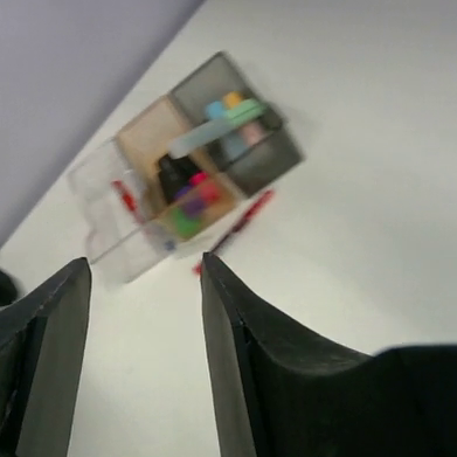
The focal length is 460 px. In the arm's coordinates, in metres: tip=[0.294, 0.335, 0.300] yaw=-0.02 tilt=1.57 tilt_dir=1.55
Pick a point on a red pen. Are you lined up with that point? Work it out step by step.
Red pen: at (243, 221)
Where the gripper would land if lowered vertically: (364, 439)
Offset right in the image ≈ -0.059 m
Offset up in the image ≈ 0.209 m
Image right, in the arm's axes = (cos(yaw), sin(yaw)) = (cos(-0.02), sin(-0.02)) = (1.000, -0.020)
Image up, in the arm's axes = (-sin(yaw), cos(yaw)) = (0.020, 1.000)
Move = offset right × image right + offset up × image up = -0.059 × (1.000, -0.020) + 0.209 × (0.020, 1.000) = (-0.055, 0.210) m
Target = tip + move = (0.294, 0.335) + (-0.055, 0.210) = (0.239, 0.545) m
Length of the move = √((-0.055)² + 0.210²) = 0.217 m
Lined up (within 0.02 m)? 0.217 ≥ 0.02, so no
